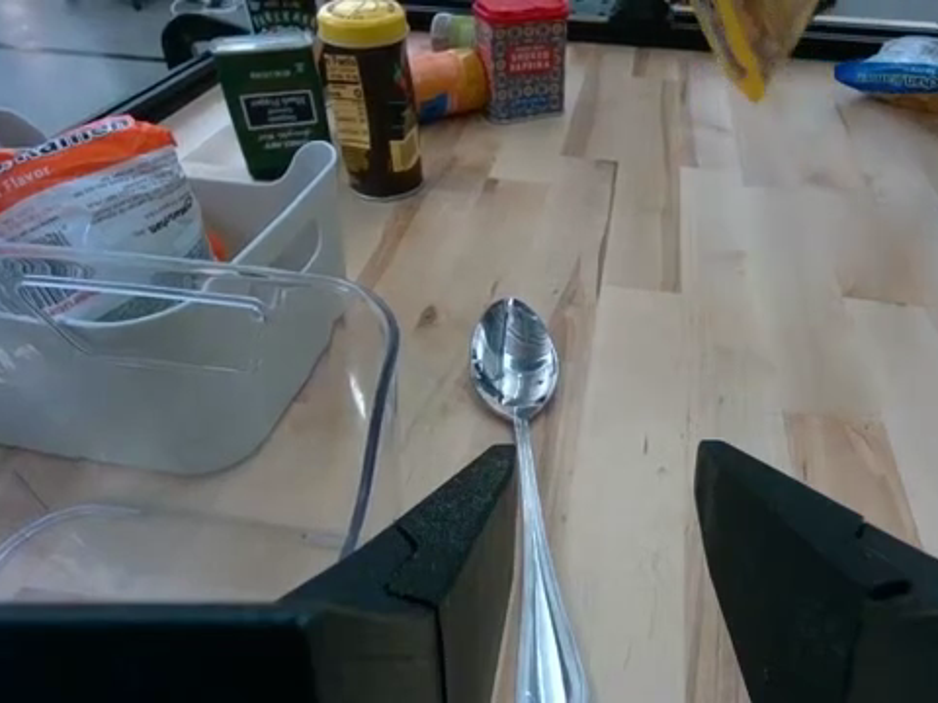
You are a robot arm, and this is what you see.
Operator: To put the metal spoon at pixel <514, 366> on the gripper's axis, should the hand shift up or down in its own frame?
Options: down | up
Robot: down
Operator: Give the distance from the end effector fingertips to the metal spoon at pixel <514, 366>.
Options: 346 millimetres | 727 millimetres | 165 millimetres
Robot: 165 millimetres
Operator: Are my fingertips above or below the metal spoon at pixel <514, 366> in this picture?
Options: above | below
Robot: below
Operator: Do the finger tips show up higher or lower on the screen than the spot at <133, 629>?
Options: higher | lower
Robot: higher
